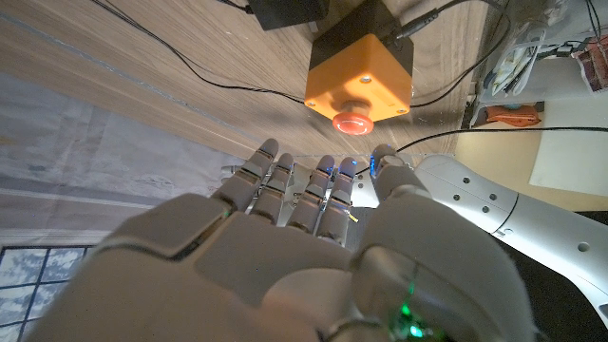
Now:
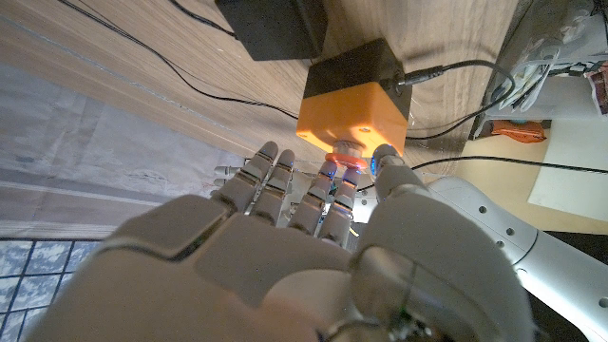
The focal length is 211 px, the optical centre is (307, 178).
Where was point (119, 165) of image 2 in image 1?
[126, 171]
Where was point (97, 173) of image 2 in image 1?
[106, 179]
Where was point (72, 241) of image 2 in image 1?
[85, 248]
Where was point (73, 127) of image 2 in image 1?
[81, 136]
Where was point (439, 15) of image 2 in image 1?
out of view
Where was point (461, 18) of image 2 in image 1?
out of view
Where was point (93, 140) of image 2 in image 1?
[101, 147]
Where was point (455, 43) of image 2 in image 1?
out of view
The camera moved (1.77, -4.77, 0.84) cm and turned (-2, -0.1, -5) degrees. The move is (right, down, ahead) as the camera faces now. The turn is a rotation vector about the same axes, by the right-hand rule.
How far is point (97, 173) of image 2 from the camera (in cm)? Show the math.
Match in image 1: (106, 179)
Lens distortion: small
Without the rotation = (106, 179) rotated by (2, 0.1, 5) degrees = (107, 154)
Shift in y = 154 − 173 = -19 px
Pixels from centre = 154 − 178 = -24 px
Depth = (focal length × move down − pixels from centre × move ahead) / shift = (211 × (-4.77) − (-24) × 0.84) / (-19) = (-1006.47 − (-20.16)) / (-19) = -986.31 / (-19) = 51.9 cm
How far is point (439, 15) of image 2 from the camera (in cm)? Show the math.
Match in image 1: out of view, so can't triangulate
Depth by eye ≈ 11.2 cm
